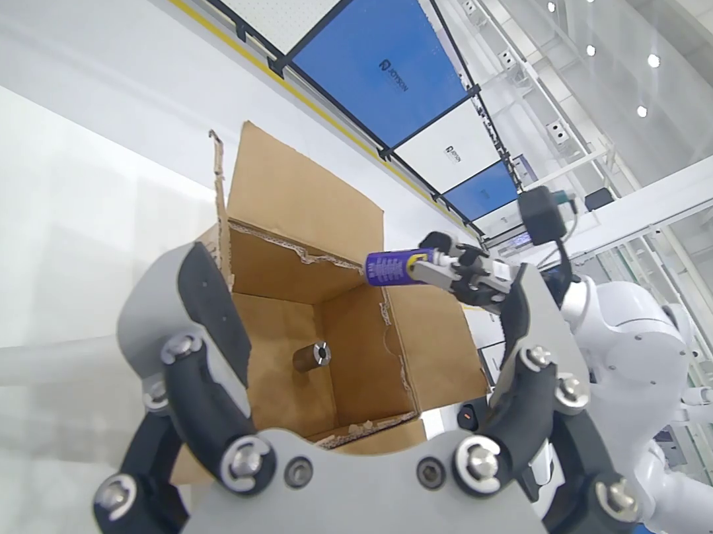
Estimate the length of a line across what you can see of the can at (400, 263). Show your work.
Physical size ≈ 4.3 cm
Edge pixels: (400, 251), (402, 285)
Apparent size = √((402 − 400)² + (285 − 251)²) = 34 px
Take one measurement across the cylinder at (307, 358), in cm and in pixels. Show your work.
Physical size ≈ 6.5 cm
Edge pixels: (292, 365), (330, 350)
Apparent size = √((330 − 292)² + (365 − 350)²) = 41 px
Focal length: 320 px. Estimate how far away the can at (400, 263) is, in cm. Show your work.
Distance from the camera = focal length × physical size ÷ apparent size = 320 × 4.3 ÷ 34 = 40.5 cm
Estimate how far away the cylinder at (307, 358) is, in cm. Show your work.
Distance from the camera = focal length × physical size ÷ apparent size = 320 × 6.5 ÷ 41 = 50.7 cm
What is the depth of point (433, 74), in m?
2.56
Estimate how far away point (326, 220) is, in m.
0.45
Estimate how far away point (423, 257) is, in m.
0.37
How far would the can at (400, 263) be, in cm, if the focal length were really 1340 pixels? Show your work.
Distance from the camera = focal length × physical size ÷ apparent size = 1340 × 4.3 ÷ 34 = 169.5 cm
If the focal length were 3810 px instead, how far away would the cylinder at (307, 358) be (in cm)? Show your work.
Distance from the camera = focal length × physical size ÷ apparent size = 3810 × 6.5 ÷ 41 = 604.0 cm
